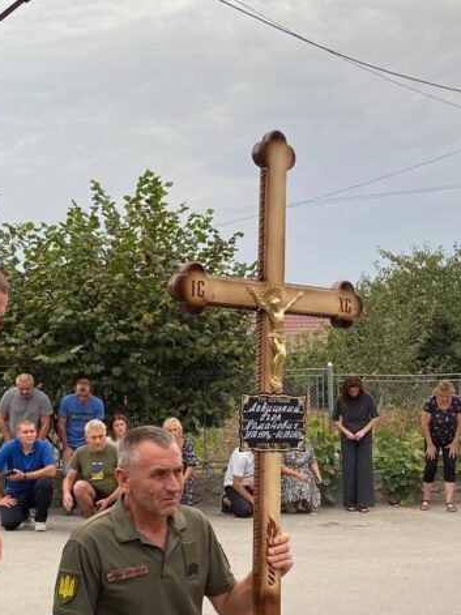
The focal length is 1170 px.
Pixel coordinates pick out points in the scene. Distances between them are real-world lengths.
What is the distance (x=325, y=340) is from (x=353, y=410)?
38.2ft

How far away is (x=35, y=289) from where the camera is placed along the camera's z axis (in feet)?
49.0

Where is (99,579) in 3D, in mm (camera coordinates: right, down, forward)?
(-405, 843, 3564)

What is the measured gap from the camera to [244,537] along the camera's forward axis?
11573 millimetres

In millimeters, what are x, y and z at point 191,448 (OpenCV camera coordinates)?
(-453, 1633, 13438)

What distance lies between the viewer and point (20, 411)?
1285 cm

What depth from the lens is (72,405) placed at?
43.9 feet

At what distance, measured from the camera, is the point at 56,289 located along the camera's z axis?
14779 mm

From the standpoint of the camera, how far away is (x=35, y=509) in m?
12.0

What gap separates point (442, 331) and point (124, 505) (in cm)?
2513

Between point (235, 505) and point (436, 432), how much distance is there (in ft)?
8.96

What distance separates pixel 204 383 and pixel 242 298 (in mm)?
11461

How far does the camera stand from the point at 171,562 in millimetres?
3697

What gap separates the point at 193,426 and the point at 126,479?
11.3 metres

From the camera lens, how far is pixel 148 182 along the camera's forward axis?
15038 millimetres

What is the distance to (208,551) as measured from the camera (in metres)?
3.85

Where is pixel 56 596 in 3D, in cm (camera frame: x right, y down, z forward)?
(-54, 90, 356)

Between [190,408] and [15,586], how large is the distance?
643 cm
